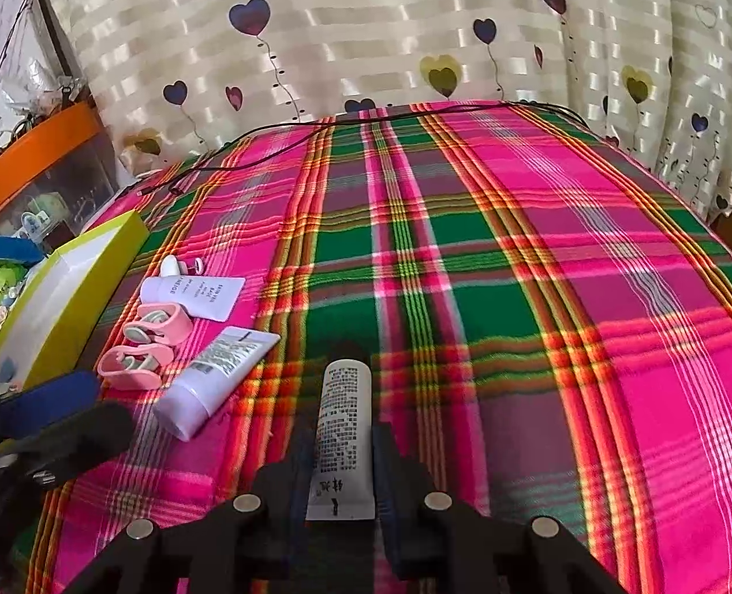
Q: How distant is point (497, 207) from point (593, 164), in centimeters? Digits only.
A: 15.4
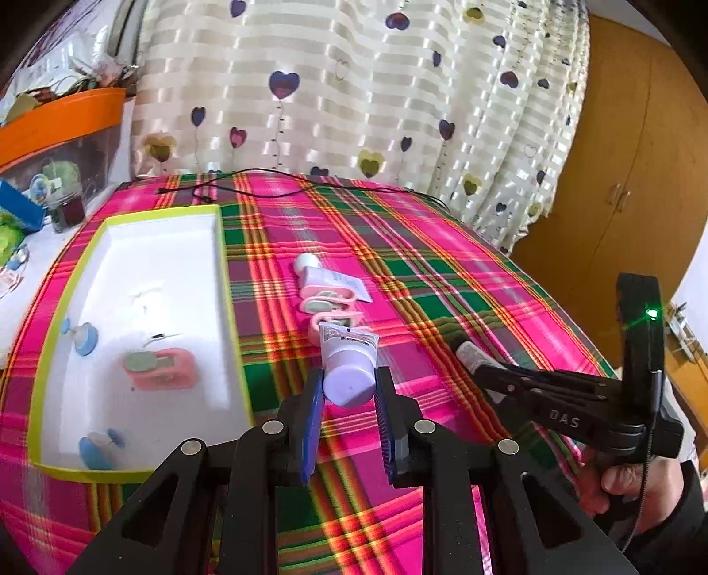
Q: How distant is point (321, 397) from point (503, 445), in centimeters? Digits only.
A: 7.1
